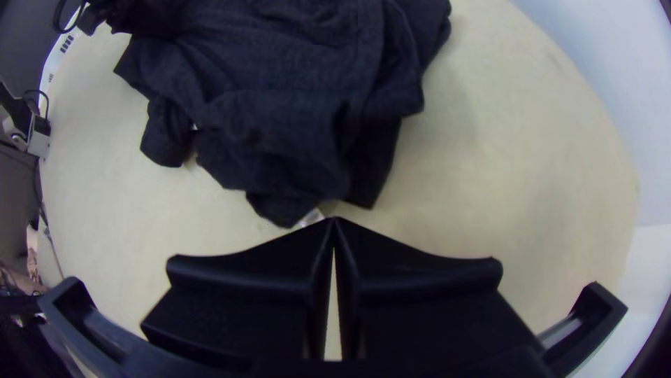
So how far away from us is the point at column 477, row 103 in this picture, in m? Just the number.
0.170
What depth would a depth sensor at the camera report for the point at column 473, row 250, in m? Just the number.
0.148
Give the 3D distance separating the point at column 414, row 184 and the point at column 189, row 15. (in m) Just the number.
0.276
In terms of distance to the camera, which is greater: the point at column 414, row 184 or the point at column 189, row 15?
point at column 189, row 15
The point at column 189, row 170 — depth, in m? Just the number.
0.172
